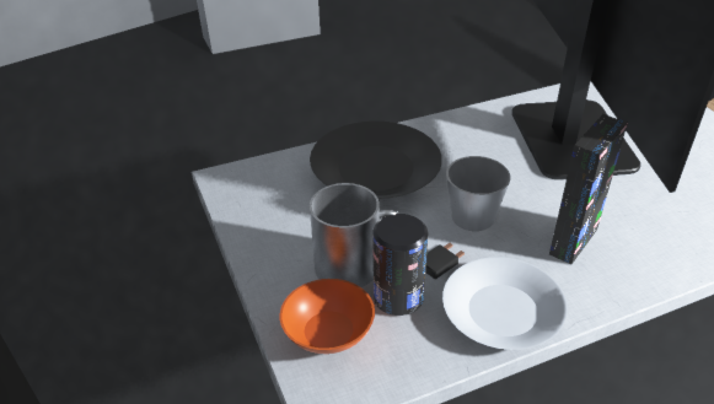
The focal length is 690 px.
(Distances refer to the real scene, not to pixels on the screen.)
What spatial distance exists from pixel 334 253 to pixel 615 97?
1.561 ft

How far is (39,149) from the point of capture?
2.622 metres

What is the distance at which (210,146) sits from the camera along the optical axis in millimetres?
2618

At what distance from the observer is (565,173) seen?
1079 millimetres

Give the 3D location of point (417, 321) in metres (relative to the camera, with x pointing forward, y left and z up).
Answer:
(0.864, -0.077, -0.151)

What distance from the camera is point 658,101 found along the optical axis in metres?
0.867

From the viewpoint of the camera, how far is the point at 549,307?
2.821 feet

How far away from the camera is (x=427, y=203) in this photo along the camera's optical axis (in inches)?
41.13

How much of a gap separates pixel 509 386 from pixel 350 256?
3.467 ft

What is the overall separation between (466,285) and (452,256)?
5.4 centimetres

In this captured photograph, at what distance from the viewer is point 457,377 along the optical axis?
0.795m

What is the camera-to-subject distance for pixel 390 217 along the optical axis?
0.833m

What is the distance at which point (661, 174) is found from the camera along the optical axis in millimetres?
869

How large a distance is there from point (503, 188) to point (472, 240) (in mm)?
90

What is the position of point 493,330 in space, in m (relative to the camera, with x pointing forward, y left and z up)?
(0.843, -0.171, -0.161)

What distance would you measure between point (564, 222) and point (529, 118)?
1.148 feet

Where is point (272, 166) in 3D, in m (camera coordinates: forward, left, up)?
(1.124, 0.136, 0.057)
